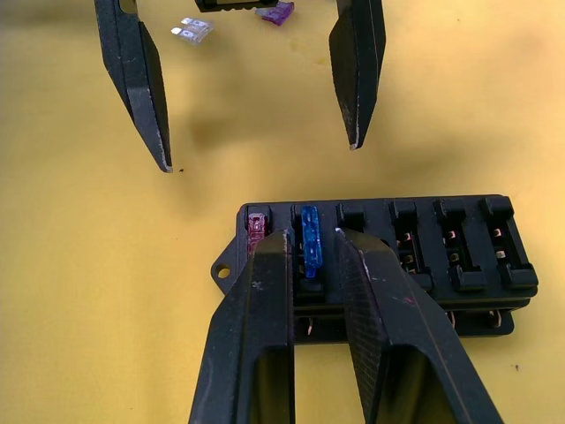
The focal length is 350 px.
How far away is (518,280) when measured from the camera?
0.327 feet

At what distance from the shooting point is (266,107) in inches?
6.50

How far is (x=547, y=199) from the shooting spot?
0.14 m

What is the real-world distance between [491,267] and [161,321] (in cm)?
11.0

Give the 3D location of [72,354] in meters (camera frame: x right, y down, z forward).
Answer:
(-0.073, 0.049, 0.117)

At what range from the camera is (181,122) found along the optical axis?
6.35 inches

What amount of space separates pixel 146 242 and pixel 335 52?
0.361 feet

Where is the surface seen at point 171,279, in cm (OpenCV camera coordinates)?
(-4.2, 2.5, 12.8)

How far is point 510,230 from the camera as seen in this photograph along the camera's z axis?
0.11 meters

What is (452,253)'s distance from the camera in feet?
0.35

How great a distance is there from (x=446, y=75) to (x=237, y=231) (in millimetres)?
137

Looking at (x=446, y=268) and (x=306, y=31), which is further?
(x=306, y=31)

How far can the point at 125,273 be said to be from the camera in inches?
5.10

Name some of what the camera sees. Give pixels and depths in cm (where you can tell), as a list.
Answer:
- grey fuse [192, 30]: 18.8 cm
- blue fuse [308, 238]: 10.5 cm
- red fuse [258, 224]: 11.3 cm
- purple fuse [274, 11]

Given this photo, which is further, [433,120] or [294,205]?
[433,120]

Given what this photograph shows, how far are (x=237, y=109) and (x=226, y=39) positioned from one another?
1.98 inches

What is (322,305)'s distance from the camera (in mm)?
102
